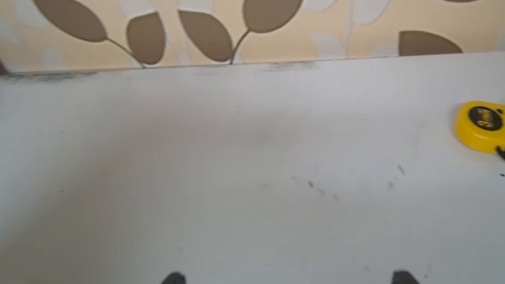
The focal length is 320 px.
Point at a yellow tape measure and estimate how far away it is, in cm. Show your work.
Location: (484, 127)
Endpoints: (483, 151), (490, 103)
Apparent span = sqrt((490 - 483)^2 + (151 - 103)^2) = 49 px
Real span: about 5.3 cm
Depth = focal length * real span / apparent span = 320 * 5.3 / 49 = 34.6 cm
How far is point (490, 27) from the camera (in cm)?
48.2
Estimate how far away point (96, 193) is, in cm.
36.3
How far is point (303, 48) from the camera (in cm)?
53.0
